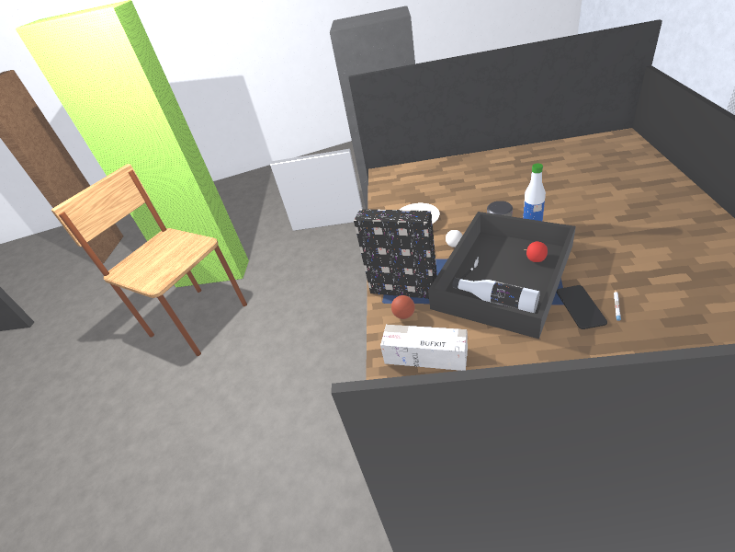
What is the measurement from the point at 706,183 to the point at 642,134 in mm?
434

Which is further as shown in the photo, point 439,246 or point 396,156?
point 396,156

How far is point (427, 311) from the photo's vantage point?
124.5 centimetres

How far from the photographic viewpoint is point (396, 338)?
1.09 meters

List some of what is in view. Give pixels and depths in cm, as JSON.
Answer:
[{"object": "ball", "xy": [402, 307], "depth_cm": 119.4}, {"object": "bottle", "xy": [535, 195], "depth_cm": 132.9}, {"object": "box", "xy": [424, 347], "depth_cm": 105.5}, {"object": "can", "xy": [500, 208], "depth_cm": 150.1}]

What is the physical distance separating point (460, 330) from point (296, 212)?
205.0 centimetres

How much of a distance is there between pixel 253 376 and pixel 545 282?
144.3 cm

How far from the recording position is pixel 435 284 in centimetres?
121.3

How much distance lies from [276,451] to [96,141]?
5.573 feet

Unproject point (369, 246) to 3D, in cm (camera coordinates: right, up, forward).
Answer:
(0.6, 8.3, 121.1)

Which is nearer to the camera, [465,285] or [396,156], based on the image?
[465,285]

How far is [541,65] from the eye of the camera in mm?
1674

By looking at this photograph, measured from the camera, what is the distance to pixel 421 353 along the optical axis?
106.8cm

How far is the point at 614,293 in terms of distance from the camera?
3.838ft

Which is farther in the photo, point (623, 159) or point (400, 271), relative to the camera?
point (623, 159)

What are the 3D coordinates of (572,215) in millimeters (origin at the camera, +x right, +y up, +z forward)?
(687, 201, 1459)

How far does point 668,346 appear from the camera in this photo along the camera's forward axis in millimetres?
1028

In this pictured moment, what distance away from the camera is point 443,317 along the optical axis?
47.90 inches
